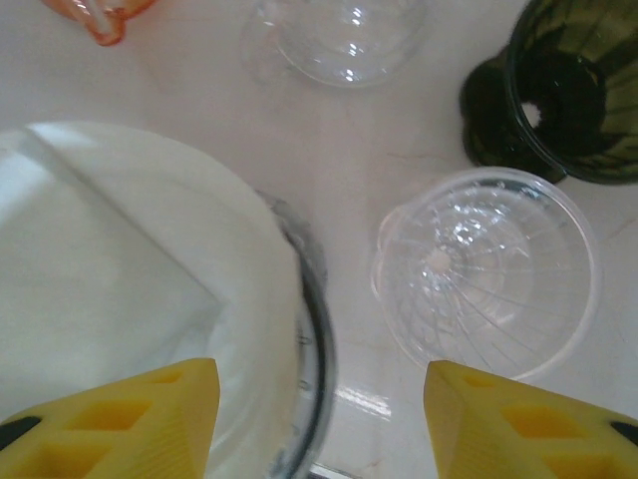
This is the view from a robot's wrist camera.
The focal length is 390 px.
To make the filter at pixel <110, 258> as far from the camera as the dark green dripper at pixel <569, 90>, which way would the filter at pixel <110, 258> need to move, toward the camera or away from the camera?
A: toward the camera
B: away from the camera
B: away from the camera
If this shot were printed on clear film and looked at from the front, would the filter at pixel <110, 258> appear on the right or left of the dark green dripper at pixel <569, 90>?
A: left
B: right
A: left
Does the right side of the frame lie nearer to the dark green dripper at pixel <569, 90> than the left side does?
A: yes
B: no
A: yes
